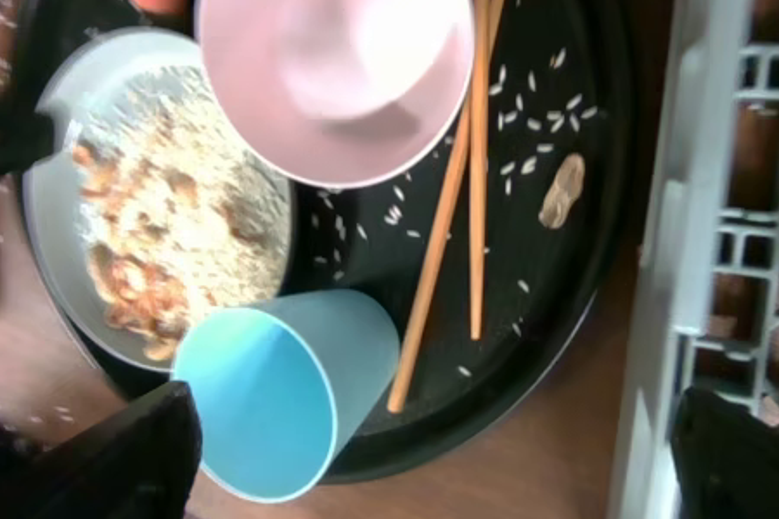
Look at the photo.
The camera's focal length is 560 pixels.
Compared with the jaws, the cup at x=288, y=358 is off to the left.
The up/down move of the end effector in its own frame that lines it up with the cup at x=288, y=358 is 10.8 cm down.
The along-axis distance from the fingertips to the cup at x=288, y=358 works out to 14.3 cm.
